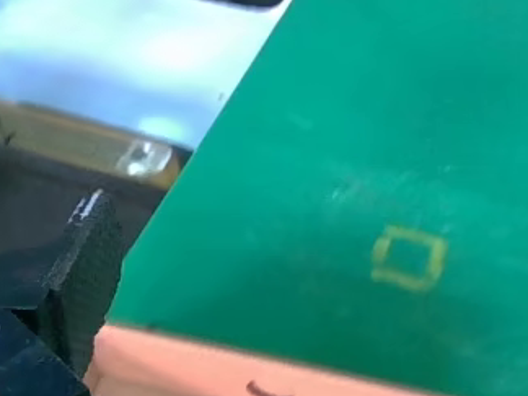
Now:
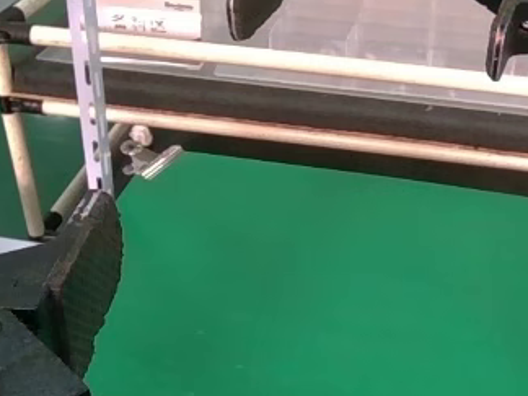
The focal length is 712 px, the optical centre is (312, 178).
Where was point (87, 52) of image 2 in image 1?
out of view
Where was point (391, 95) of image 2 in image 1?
out of view
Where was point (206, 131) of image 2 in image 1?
out of view
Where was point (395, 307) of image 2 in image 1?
out of view
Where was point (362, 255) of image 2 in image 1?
out of view
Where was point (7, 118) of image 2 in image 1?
out of view
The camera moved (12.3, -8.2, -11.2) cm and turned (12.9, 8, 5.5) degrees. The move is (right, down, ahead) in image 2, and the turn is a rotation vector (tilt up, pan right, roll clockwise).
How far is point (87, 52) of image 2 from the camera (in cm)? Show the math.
Match in image 1: out of view, so can't triangulate
Estimated depth ≈ 69.3 cm
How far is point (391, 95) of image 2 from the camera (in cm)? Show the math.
Match in image 1: out of view, so can't triangulate
Estimated depth ≈ 102.9 cm
